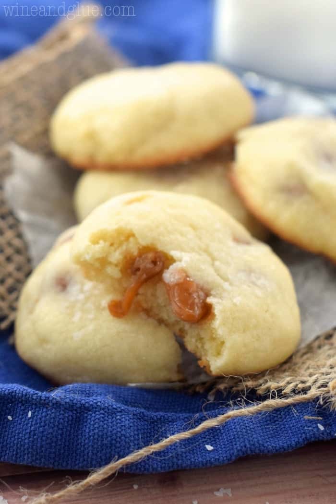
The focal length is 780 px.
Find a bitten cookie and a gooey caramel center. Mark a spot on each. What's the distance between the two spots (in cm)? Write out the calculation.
Bitten cookie: at (192, 278), depth ≈ 18.5 cm
Gooey caramel center: at (175, 289), depth ≈ 18.4 cm
Offset across the image ≈ 0.5 cm
Depth offset = 18.5 - 18.4 = 0.1 cm
Straight-line distance = sqrt(offset across the image^2 + depth offset^2) = sqrt(0.5^2 + 0.1^2) = 0.5 cm
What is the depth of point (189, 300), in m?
0.183
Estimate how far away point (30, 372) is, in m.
0.205
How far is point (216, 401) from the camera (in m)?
0.186
